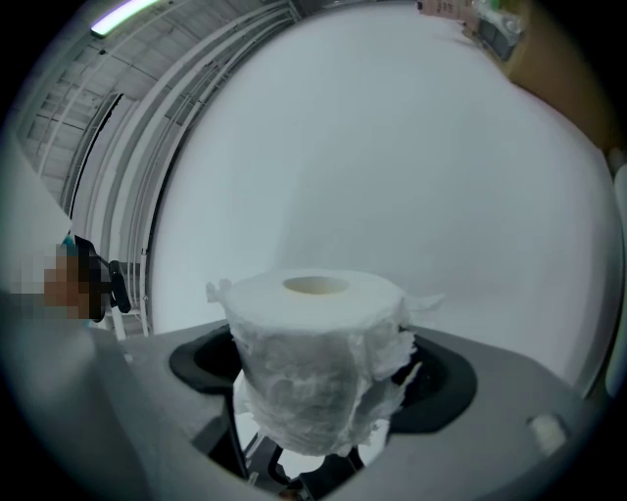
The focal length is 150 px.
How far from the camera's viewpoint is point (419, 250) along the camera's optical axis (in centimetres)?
20.3

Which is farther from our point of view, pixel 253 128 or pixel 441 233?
pixel 253 128

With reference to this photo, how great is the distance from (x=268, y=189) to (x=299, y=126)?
199mm

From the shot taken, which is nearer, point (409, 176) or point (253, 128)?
point (409, 176)

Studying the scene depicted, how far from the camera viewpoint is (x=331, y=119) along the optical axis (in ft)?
0.959

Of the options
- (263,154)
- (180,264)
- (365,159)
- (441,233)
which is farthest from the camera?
(180,264)

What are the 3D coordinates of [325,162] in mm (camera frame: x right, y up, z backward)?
(24, 184, -285)

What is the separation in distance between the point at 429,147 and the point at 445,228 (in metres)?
0.158

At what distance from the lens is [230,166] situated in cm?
44.5

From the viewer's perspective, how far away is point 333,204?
0.268 metres

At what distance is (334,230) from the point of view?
262mm

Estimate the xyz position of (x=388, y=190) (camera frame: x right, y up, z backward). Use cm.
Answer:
(12.7, 10.3, -22.9)

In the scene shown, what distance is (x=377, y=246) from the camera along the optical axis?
230mm

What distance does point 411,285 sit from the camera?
202mm

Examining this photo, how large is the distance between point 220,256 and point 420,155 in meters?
0.543

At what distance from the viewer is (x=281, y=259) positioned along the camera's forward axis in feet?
0.991

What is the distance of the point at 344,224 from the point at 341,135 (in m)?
0.210
